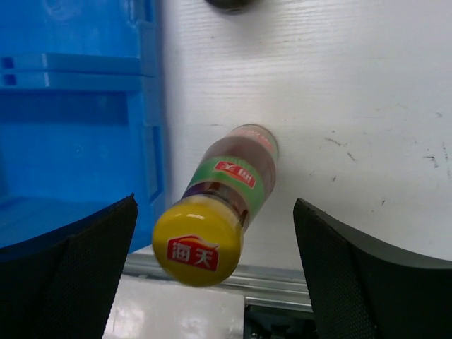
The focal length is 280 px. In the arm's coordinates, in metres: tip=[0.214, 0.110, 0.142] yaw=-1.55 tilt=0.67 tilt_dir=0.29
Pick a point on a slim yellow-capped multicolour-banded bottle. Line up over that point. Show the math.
Slim yellow-capped multicolour-banded bottle: pixel (198, 234)
Spot straight below the gripper: (214, 204)
Offset right in the image ≈ 0.007 m (measured parallel to the ground, though from here the point appears left of the landing spot)
Offset up in the image ≈ 0.009 m (measured parallel to the ground, though from here the point appears below the landing spot)
Image right, in the arm's axes = (cos(yaw), sin(yaw)) = (cos(-1.55), sin(-1.55)) = (0.021, -1.000)
Image up, in the arm's axes = (-sin(yaw), cos(yaw)) = (1.000, 0.021)
Move = offset right × image right + offset up × image up = 0.007 × (0.021, -1.000) + 0.009 × (1.000, 0.021) = (0.009, -0.007) m
Target = tip + move = (0.214, 0.110) + (0.009, -0.007) = (0.223, 0.103) m
Length of the move = √(0.009² + (-0.007)²) = 0.011 m
Lined up to begin with (within 0.02 m)? 0.011 < 0.02, so yes
